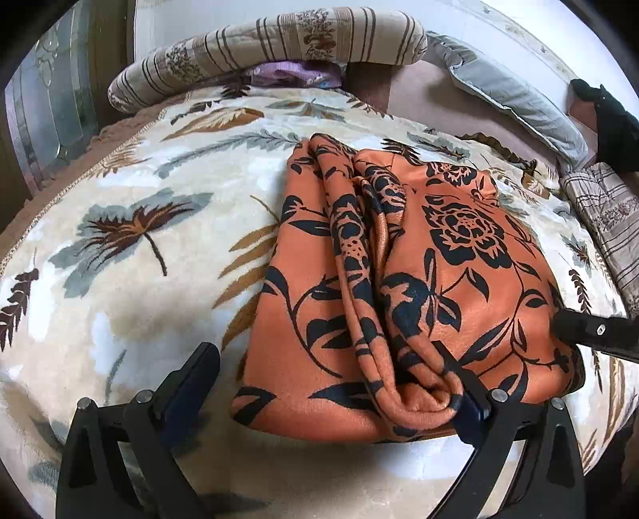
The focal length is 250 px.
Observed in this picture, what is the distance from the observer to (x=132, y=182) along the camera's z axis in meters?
0.203

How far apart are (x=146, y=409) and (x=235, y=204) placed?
0.169 metres

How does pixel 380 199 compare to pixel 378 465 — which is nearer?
pixel 378 465

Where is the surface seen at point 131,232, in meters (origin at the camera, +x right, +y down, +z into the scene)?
(-0.143, -0.032, 0.146)

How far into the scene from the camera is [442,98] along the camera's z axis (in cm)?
43.1

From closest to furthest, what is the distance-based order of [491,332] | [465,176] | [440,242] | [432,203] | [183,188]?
1. [491,332]
2. [440,242]
3. [432,203]
4. [183,188]
5. [465,176]

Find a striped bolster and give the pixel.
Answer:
(280, 52)

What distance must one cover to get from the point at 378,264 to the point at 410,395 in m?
0.057

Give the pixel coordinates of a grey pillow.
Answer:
(515, 100)

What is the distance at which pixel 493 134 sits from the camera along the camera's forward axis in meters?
0.445

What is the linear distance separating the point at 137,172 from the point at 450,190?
34.1cm

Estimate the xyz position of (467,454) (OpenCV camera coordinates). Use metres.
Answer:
(0.081, 0.099, 0.088)

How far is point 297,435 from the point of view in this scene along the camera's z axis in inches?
3.02

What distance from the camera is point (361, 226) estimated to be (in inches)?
4.62

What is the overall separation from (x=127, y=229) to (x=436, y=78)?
0.683m

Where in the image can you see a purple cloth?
(296, 74)

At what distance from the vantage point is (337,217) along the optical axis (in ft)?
0.401

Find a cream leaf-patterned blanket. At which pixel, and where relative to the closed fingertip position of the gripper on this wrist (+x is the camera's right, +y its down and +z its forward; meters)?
(132, 256), offset (-0.128, -0.047, 0.003)

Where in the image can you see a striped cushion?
[603,212]

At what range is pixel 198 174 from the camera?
215 millimetres

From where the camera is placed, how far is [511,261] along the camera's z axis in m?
0.122
